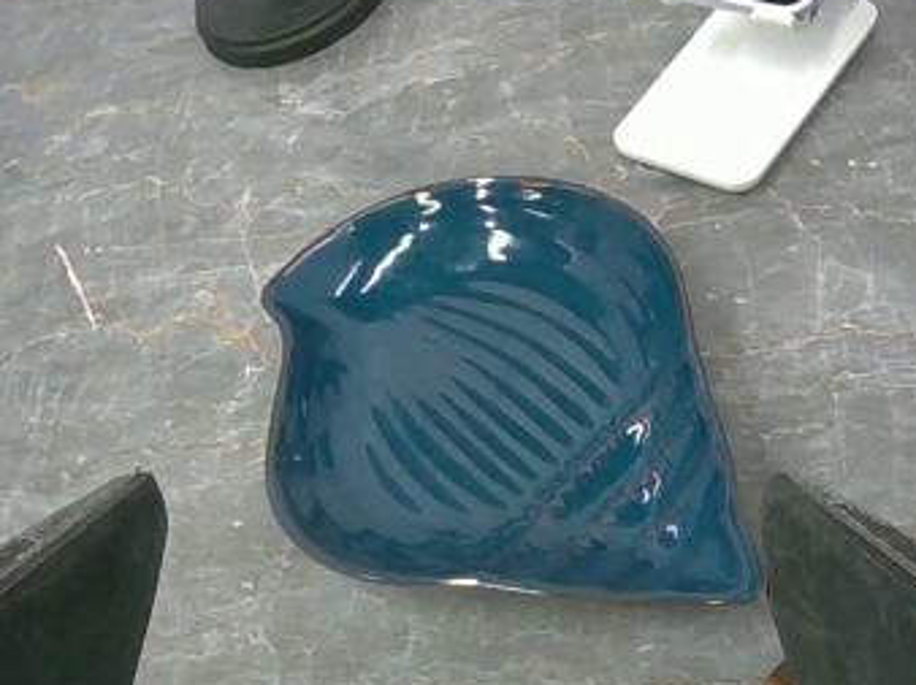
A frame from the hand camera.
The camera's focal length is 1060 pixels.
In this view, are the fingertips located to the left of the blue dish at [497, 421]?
Yep.

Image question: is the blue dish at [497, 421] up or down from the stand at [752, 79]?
Down.

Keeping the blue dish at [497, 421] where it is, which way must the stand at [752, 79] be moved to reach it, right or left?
Left.

